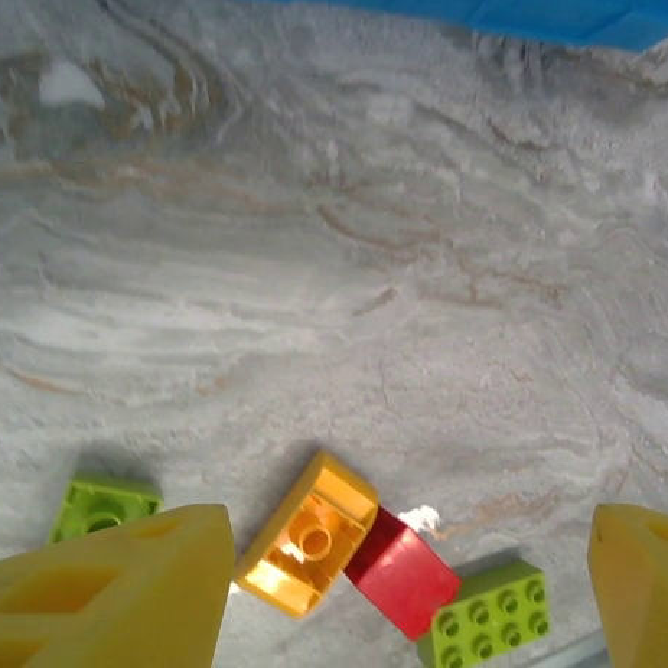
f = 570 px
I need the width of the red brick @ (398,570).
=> 0.042 m
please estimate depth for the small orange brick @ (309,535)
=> 0.228 m
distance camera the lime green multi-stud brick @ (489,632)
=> 0.261 m
